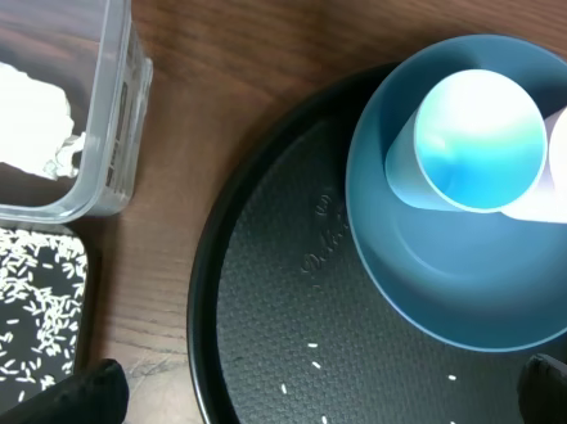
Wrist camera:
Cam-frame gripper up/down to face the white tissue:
up
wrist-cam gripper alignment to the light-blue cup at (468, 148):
9.3 centimeters right, then 0.3 centimeters up
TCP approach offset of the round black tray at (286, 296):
16.4 centimeters
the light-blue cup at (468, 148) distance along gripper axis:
19.3 centimeters
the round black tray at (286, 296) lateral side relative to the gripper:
left
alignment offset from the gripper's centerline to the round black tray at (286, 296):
2.5 centimeters left, then 9.1 centimeters down
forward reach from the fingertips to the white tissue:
16.6 centimeters
